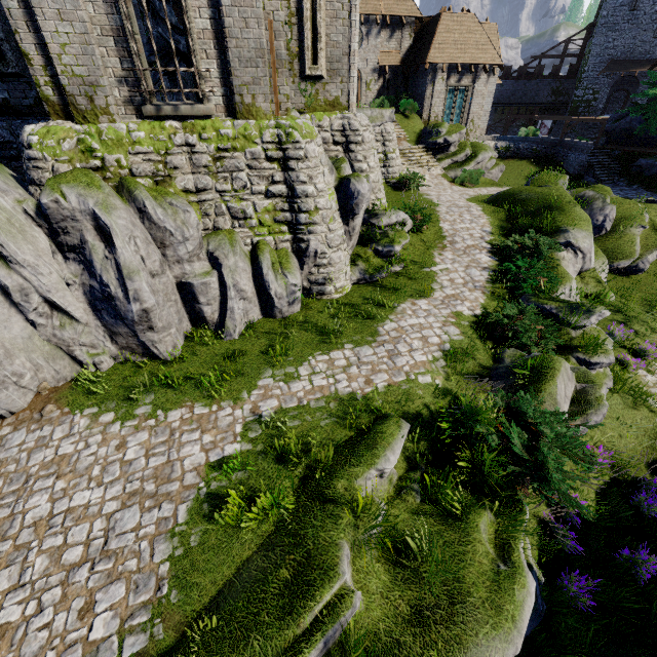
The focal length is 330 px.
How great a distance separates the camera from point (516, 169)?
2975cm

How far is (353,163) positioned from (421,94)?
67.7ft

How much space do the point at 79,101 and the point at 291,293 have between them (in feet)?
22.3

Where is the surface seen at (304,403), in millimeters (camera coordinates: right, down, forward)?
(-551, 1724, 7508)

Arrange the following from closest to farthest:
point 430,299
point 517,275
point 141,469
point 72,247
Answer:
point 141,469 → point 72,247 → point 430,299 → point 517,275

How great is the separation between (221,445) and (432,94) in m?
31.3

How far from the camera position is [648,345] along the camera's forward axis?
37.6 ft

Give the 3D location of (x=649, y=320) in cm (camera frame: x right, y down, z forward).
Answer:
(1235, -30, 1265)

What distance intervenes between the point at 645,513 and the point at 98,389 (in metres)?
13.3

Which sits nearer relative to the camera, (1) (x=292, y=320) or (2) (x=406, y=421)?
(2) (x=406, y=421)

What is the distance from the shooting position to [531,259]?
12.8 m

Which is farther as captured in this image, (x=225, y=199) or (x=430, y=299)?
(x=430, y=299)

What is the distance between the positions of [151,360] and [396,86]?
31354 mm

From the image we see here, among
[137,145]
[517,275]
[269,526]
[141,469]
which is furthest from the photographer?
[517,275]

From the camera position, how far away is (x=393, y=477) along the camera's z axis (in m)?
6.26

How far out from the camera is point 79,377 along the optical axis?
8008 mm

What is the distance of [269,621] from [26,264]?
8591 millimetres

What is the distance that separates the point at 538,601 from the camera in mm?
5535

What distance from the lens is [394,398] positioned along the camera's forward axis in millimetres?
7680

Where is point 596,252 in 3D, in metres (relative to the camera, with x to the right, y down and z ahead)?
(13.16, -3.75, 16.11)

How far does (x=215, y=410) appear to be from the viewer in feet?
24.3

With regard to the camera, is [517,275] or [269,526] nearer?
[269,526]

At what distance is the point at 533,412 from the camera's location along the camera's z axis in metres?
6.41
